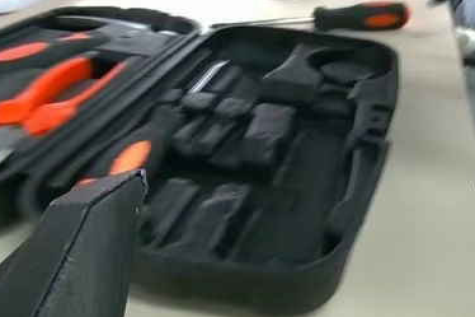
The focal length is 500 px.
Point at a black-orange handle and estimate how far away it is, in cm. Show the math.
Pixel: (372, 14)
Endpoints: (314, 15), (409, 15)
Span in the image = 409 - 314 = 95 px
Physical span ~ 8.5 cm
Distance from the camera = focal length * physical span / span in the image = 500 * 8.5 / 95 = 44.7 cm
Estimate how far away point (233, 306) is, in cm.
19.0
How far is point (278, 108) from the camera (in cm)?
28.1
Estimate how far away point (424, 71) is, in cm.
37.4
